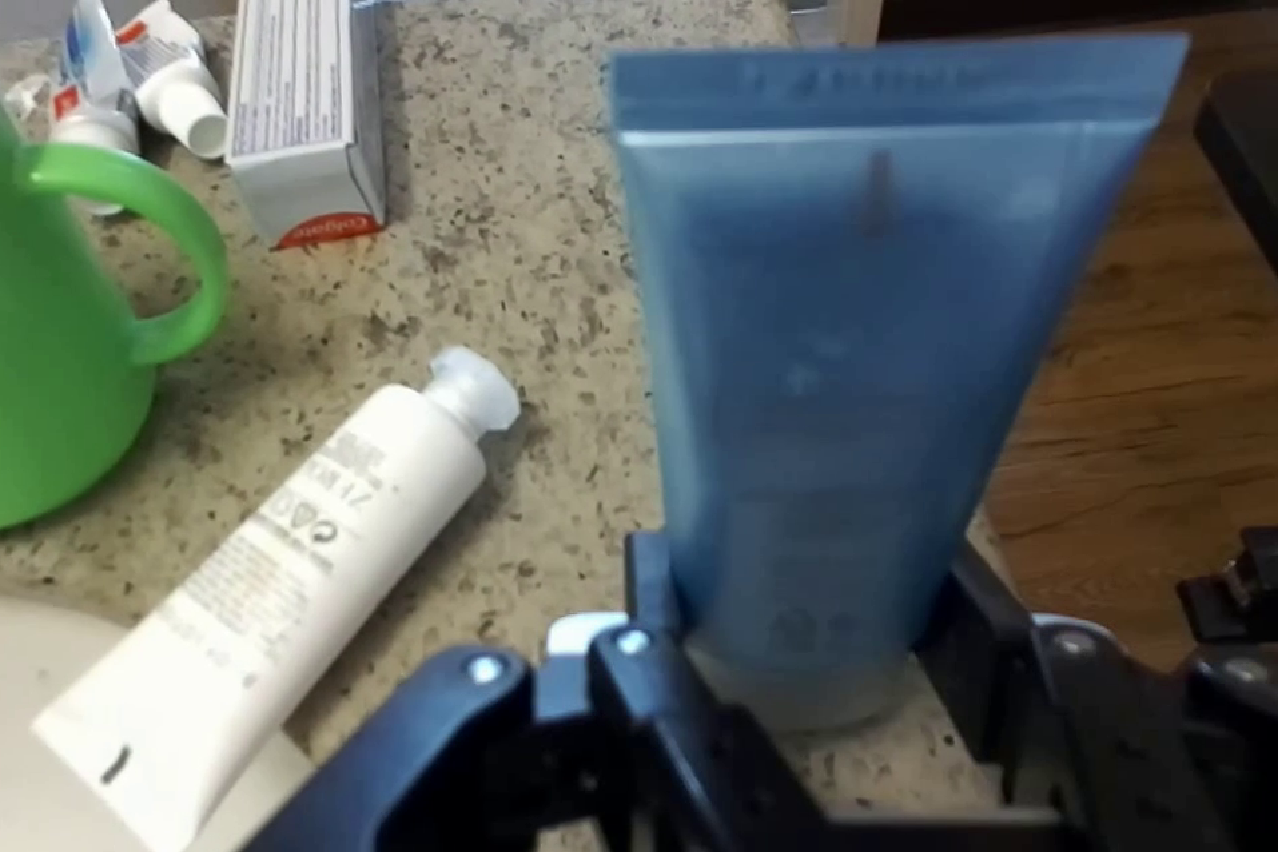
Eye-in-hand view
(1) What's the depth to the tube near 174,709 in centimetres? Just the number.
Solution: 18.0
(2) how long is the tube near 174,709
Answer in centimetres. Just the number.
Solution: 11.2
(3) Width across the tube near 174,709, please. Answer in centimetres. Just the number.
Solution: 3.1
